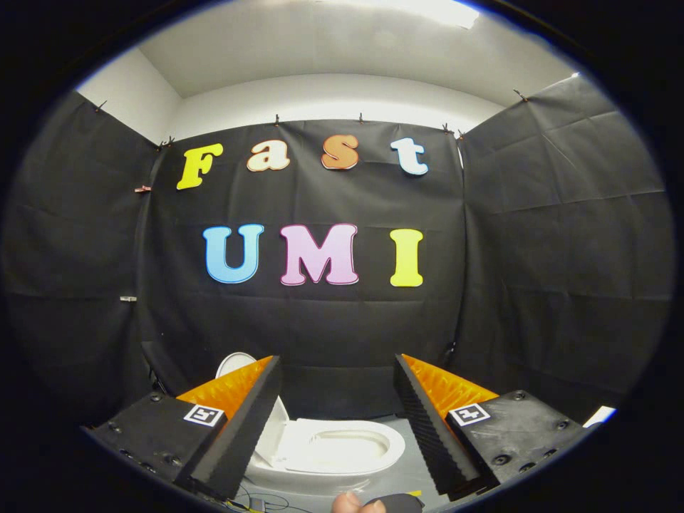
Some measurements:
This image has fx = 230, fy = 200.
Which is the far one, pixel x=497, y=258 or pixel x=265, y=150?
A: pixel x=265, y=150
B: pixel x=497, y=258
A

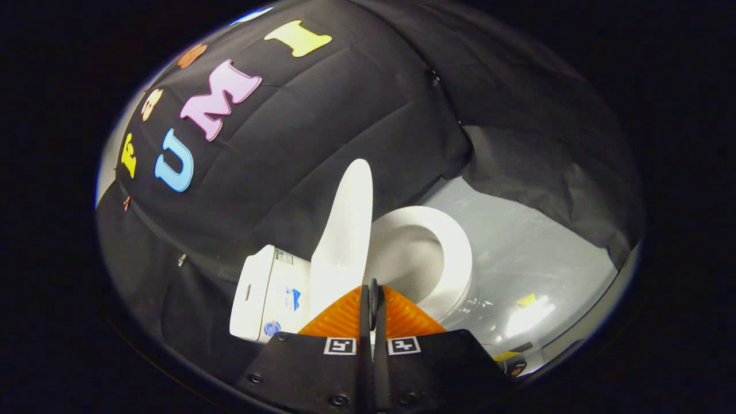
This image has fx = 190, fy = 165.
Which is the far one, the glossy pale floor seen at x=517, y=259 or pixel x=339, y=326?
A: the glossy pale floor seen at x=517, y=259
B: pixel x=339, y=326
A

